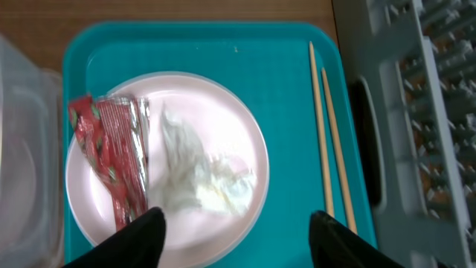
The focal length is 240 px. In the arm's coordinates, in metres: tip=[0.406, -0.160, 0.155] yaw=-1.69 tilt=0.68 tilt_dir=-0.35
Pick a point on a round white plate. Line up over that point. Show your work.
Round white plate: at (231, 104)
Spot straight below the gripper: (209, 197)
Error right in the image ≈ 0.018 m
Error up in the image ≈ 0.094 m
Image right, in the arm's axes = (cos(yaw), sin(yaw)) = (cos(-1.69), sin(-1.69)) = (-0.119, -0.993)
Image up, in the arm's axes = (-sin(yaw), cos(yaw)) = (0.993, -0.119)
Move = error right × image right + error up × image up = 0.018 × (-0.119, -0.993) + 0.094 × (0.993, -0.119) = (0.091, -0.029) m
New position = tip + move = (0.406, -0.160) + (0.091, -0.029) = (0.497, -0.189) m
Distance to move = √(0.091² + (-0.029)²) = 0.096 m
Lined up already (within 0.02 m)? 0.096 ≥ 0.02, so no
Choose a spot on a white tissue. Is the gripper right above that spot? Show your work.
White tissue: at (198, 175)
Spot straight below the gripper: (209, 197)
Error right in the image ≈ -0.013 m
Error up in the image ≈ 0.022 m
Image right, in the arm's axes = (cos(yaw), sin(yaw)) = (cos(-1.69), sin(-1.69)) = (-0.119, -0.993)
Image up, in the arm's axes = (-sin(yaw), cos(yaw)) = (0.993, -0.119)
Move = error right × image right + error up × image up = -0.013 × (-0.119, -0.993) + 0.022 × (0.993, -0.119) = (0.023, 0.010) m
New position = tip + move = (0.406, -0.160) + (0.023, 0.010) = (0.429, -0.150) m
Distance to move = √(0.023² + 0.010²) = 0.025 m
Lined up (within 0.02 m)? 0.025 ≥ 0.02, so no
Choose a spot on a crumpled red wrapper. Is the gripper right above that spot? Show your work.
Crumpled red wrapper: at (111, 161)
Spot straight below the gripper: (209, 197)
Error right in the image ≈ -0.086 m
Error up in the image ≈ 0.031 m
Image right, in the arm's axes = (cos(yaw), sin(yaw)) = (cos(-1.69), sin(-1.69)) = (-0.119, -0.993)
Image up, in the arm's axes = (-sin(yaw), cos(yaw)) = (0.993, -0.119)
Move = error right × image right + error up × image up = -0.086 × (-0.119, -0.993) + 0.031 × (0.993, -0.119) = (0.041, 0.082) m
New position = tip + move = (0.406, -0.160) + (0.041, 0.082) = (0.447, -0.078) m
Distance to move = √(0.041² + 0.082²) = 0.092 m
Lined up (within 0.02 m)? 0.092 ≥ 0.02, so no
